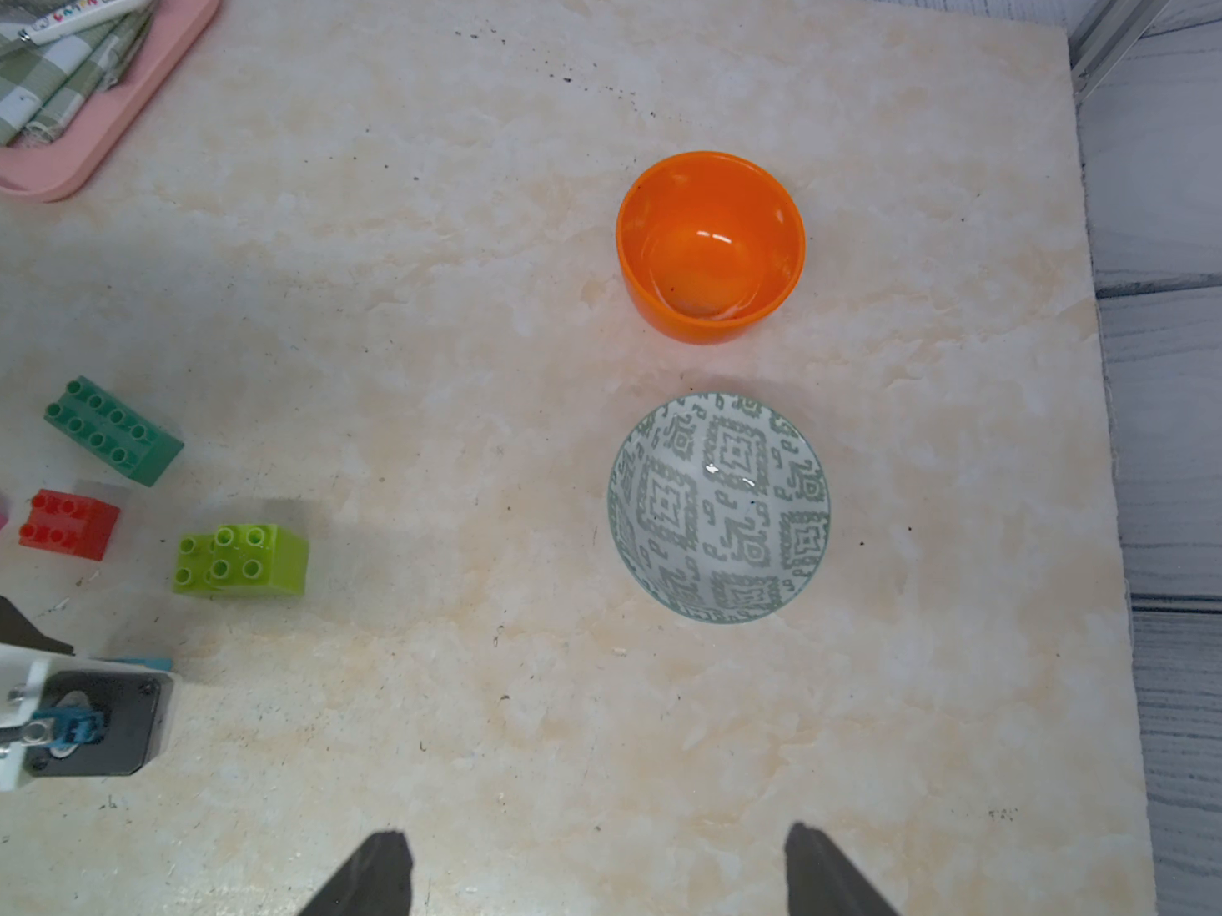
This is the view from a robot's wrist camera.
the patterned bowl at x=720, y=487 broader than 58 mm -> Yep.
How far from the camera would you say the orange bowl at x=708, y=219 is? I need it in mm. -> 381
Can you tell how far the patterned bowl at x=720, y=487 is from the camera? I need it in mm. -> 339
What is the true 3D distance from the patterned bowl at x=720, y=487 to the orange bowl at x=708, y=219? I need it in mm. -> 177
